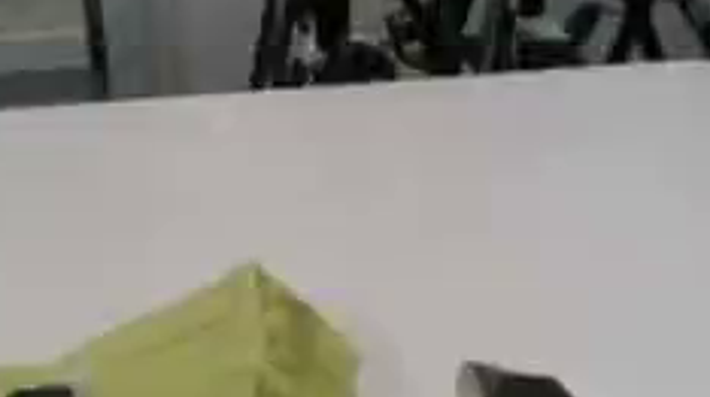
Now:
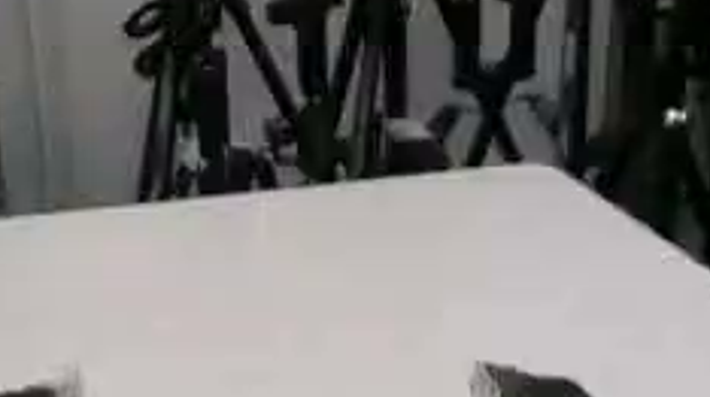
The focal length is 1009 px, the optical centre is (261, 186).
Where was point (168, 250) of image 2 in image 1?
[277, 145]
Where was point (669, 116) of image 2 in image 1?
out of view
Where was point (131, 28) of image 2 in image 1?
out of view
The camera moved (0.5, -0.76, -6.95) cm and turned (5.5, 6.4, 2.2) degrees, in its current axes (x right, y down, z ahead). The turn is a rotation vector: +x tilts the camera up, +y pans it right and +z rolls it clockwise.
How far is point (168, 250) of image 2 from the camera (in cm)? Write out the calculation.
Match in image 1: (277, 145)
Lens distortion: small
Corrected for the turn = (277, 145) rotated by (-5.5, -6.4, -2.2) degrees = (164, 244)
Shift in y = 244 − 250 = -6 px, too small to triangulate
Depth by eye ≈ 65.5 cm
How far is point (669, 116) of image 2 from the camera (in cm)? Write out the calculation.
Match in image 1: out of view, so can't triangulate
Depth by eye ≈ 123.5 cm
